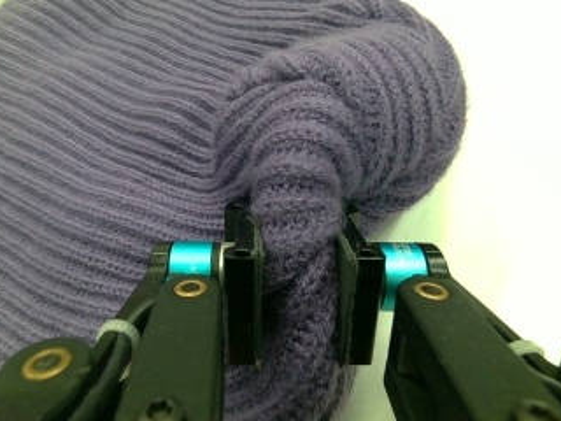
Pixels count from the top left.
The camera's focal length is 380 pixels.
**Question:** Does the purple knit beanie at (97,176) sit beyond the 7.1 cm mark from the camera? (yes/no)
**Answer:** Yes.

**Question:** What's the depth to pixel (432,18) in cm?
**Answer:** The depth of pixel (432,18) is 18.6 cm.

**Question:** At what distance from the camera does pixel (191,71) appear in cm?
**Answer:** Looking through the camera, pixel (191,71) is about 13.9 cm away.

